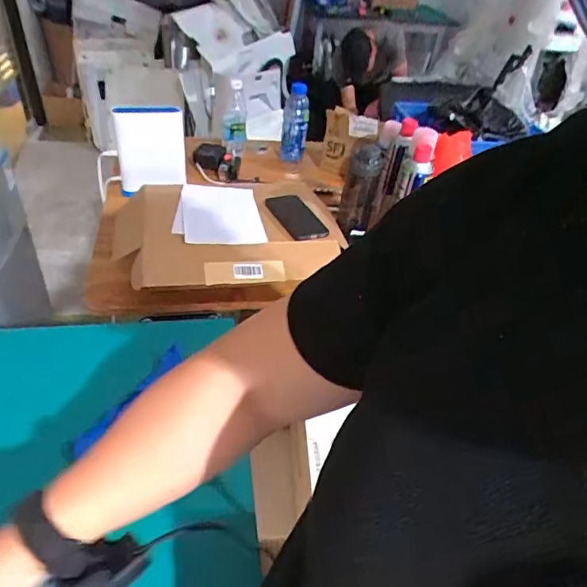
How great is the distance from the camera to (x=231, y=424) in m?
0.351

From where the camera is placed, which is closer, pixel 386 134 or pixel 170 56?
pixel 386 134

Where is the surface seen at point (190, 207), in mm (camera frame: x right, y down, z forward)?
(-215, -180, 990)

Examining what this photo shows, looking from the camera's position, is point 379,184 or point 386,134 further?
point 386,134

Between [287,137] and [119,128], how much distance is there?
0.440 meters

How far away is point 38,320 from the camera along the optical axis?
1380 millimetres

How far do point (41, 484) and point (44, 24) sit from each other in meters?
2.155

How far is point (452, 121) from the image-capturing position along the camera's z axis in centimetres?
135.1

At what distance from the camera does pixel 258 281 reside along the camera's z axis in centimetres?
86.4

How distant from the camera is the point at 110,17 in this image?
5.712ft

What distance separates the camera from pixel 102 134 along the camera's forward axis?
1935 mm

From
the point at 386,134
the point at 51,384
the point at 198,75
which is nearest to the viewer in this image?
the point at 51,384

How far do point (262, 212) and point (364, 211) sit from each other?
0.762 feet

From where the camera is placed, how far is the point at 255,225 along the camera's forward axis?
3.531 ft

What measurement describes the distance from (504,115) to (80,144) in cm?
177.5

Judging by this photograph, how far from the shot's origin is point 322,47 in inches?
101.68

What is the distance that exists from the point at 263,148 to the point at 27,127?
1426 mm

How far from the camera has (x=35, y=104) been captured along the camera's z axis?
2044mm

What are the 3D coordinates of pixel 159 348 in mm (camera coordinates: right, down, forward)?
(-210, 87, 745)

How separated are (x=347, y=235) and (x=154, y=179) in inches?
24.28

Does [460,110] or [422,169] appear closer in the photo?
[422,169]

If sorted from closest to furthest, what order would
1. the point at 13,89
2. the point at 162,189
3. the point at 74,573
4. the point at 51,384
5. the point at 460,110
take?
the point at 74,573 < the point at 51,384 < the point at 162,189 < the point at 460,110 < the point at 13,89

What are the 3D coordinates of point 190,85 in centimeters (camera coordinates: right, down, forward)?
(-39.3, -79.8, 181.3)
